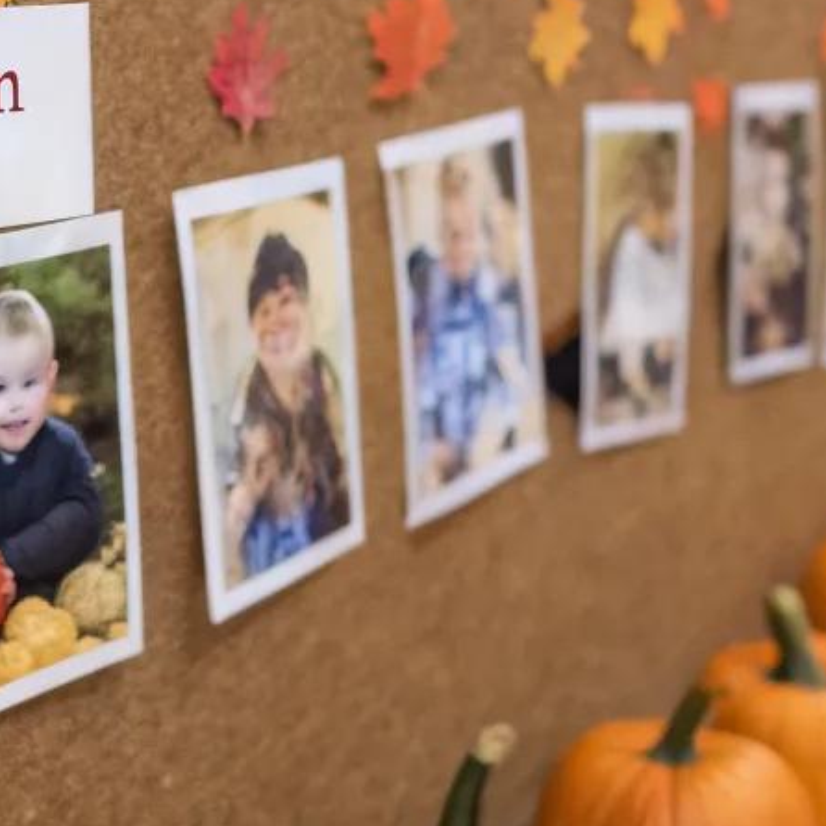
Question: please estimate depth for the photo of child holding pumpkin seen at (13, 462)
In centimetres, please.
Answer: about 108.8 centimeters

